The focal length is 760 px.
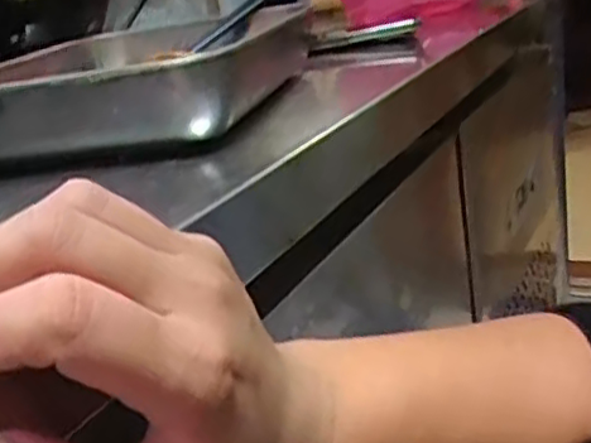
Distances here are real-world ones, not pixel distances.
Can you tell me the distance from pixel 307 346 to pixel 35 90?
190 mm

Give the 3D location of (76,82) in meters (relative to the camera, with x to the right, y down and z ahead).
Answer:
(-0.105, -0.066, 0.361)

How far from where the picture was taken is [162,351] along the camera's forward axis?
19.2 centimetres

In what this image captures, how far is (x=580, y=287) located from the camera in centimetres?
211.5

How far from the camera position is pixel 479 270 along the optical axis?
1.947 m

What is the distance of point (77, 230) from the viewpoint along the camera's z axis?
0.199 meters

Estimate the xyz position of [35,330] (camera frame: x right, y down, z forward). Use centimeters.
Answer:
(-6.1, 2.5, 17.6)

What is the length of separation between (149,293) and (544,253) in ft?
5.385

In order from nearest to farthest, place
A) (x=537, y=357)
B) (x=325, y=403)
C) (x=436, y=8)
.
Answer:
(x=325, y=403), (x=537, y=357), (x=436, y=8)

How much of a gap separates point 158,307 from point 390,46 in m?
0.510

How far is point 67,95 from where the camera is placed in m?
0.368

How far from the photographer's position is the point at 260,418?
228 mm

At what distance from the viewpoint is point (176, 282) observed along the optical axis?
8.35 inches

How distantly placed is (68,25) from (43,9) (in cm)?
3.9

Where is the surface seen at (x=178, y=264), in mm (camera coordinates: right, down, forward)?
(-34, 12, 218)

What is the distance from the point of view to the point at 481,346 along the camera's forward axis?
0.991ft

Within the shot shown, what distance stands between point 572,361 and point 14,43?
0.584 metres

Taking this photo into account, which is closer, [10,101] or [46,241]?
[46,241]

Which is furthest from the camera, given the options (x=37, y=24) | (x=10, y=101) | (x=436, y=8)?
(x=436, y=8)

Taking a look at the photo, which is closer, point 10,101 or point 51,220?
point 51,220

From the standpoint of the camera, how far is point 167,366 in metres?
0.192

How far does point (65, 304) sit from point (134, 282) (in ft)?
0.088
